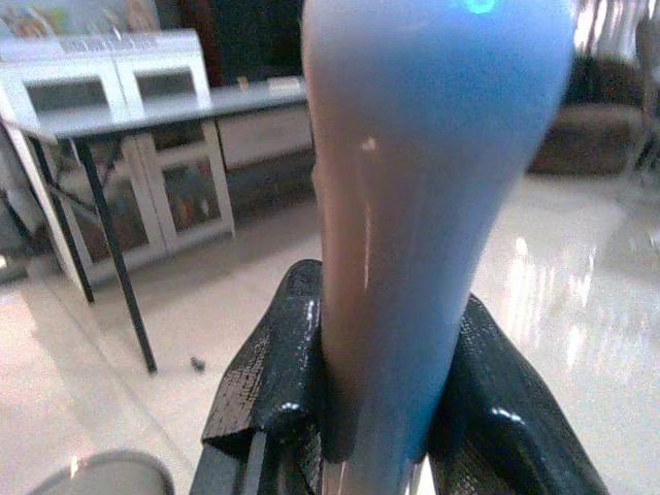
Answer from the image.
Input: How distant is the spot at <430, 362> from the spot at <327, 350>, in centimeters?
Output: approx. 1.5 cm
Input: Distance between the spot at <261, 341> and the spot at <108, 224> please
Give it in centimeters.
Output: approx. 105.7 cm
Input: Find the depth of the spot at <108, 224>. Give it in centimeters.
Output: approx. 98.5 cm
Input: Please determine how far apart the spot at <382, 38> and the spot at <306, 358> are. Give it in centimeters.
Output: approx. 4.2 cm
Input: Is the spot at <306, 358> less than 3 cm from the camera?
Output: no
Input: Depth to the spot at <430, 362>, please. Give it in centimeters.
Output: approx. 5.9 cm
Input: Does the gap between the lens and the spot at <382, 38> exceed 9.3 cm?
Output: no
